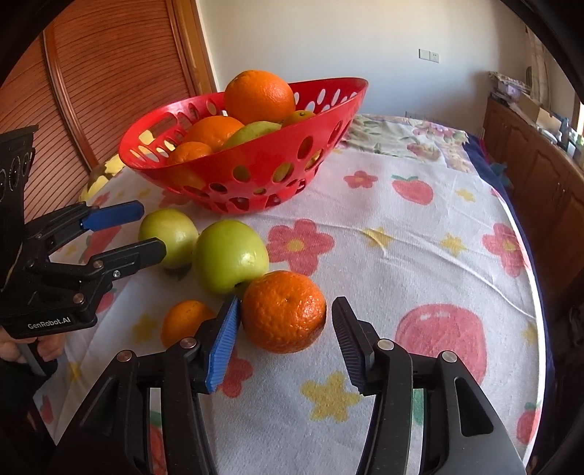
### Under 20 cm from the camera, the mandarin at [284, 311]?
yes

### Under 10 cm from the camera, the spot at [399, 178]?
no

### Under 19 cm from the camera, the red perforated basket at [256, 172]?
yes

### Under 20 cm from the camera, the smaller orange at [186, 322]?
yes

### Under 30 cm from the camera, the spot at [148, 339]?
yes

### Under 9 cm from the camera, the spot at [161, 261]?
no

